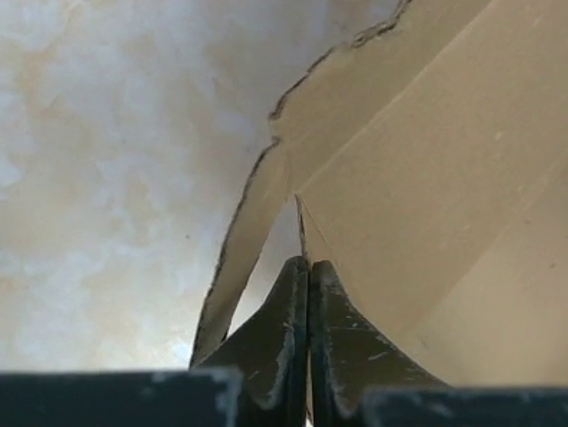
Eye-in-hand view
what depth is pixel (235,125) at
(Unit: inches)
13.2 in
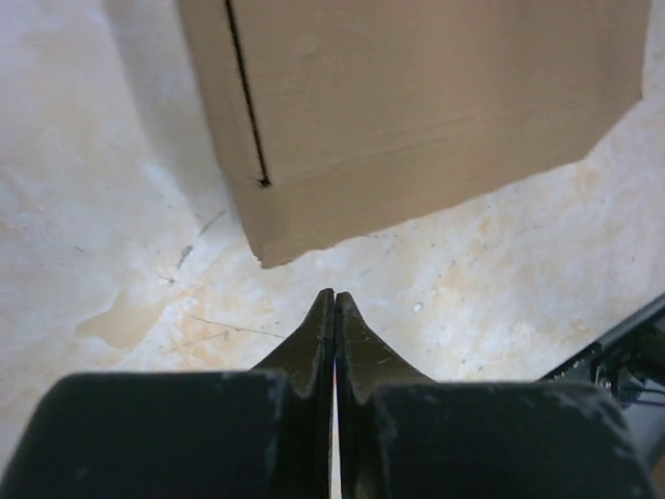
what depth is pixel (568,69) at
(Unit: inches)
8.6 in
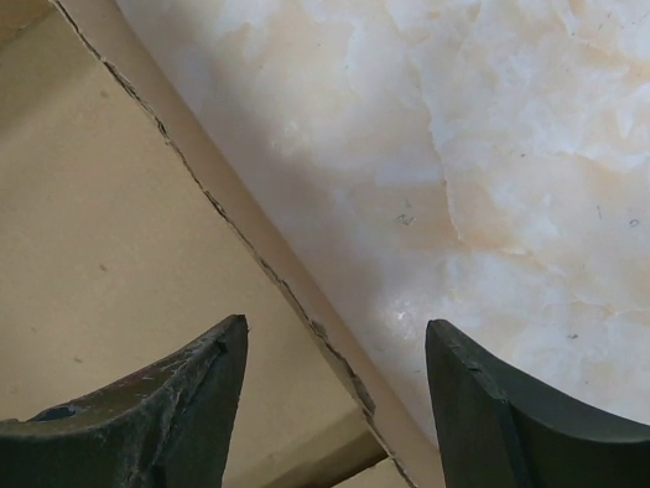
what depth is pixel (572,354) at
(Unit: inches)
7.8 in
